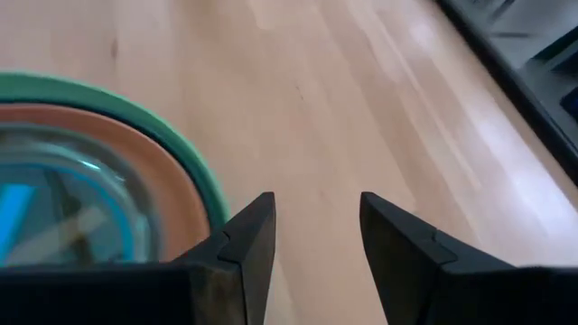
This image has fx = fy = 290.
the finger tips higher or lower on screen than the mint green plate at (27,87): lower
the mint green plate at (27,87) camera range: 0.172 m
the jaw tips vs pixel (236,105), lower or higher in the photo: lower
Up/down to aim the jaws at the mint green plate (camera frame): up
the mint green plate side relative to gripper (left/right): left
